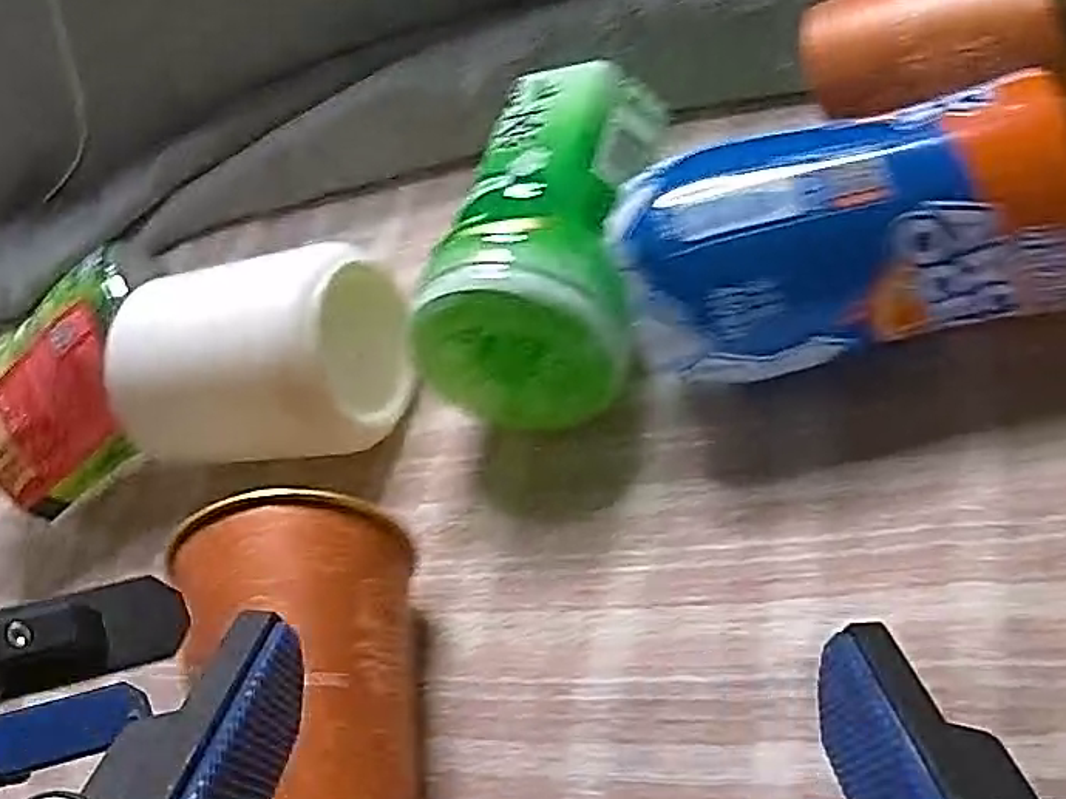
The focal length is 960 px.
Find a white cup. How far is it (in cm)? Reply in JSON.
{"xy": [258, 357], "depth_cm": 28.5}
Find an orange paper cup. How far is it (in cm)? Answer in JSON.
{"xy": [936, 30], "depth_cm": 24.6}
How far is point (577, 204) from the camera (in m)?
0.272
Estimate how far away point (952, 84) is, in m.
0.246
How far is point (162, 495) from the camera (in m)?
0.364
